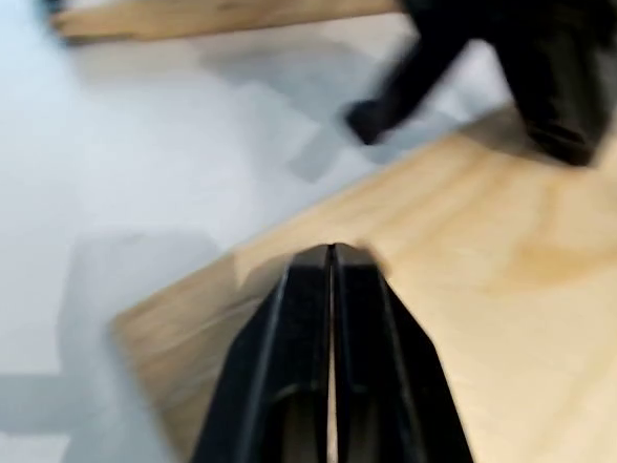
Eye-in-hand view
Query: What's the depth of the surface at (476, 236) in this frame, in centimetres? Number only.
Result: 12.5
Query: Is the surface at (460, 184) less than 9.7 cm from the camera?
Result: No
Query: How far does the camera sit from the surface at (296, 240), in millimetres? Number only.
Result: 109
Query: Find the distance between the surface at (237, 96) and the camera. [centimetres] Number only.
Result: 15.7
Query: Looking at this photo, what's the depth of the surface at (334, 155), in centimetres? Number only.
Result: 14.5
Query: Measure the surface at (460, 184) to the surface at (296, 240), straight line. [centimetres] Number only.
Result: 7.8
